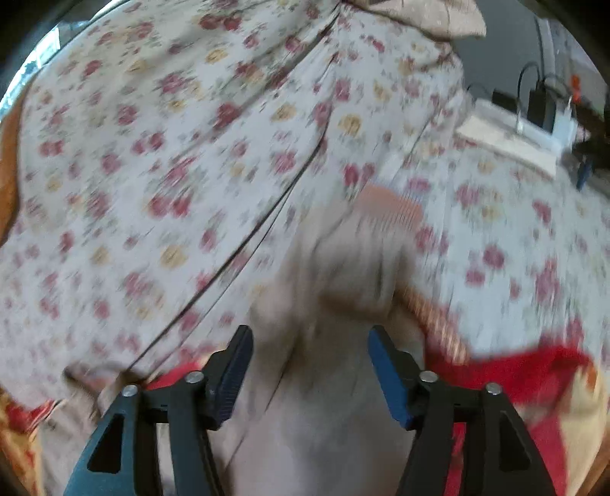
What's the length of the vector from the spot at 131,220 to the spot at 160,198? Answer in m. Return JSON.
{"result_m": 0.042}
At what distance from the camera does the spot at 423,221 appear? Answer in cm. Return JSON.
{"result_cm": 19.6}
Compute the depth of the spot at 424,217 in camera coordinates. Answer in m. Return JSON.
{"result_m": 0.197}
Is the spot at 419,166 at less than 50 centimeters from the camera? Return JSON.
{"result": true}
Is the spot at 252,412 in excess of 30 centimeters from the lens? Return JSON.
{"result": false}
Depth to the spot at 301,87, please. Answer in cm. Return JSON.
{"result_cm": 19.8}
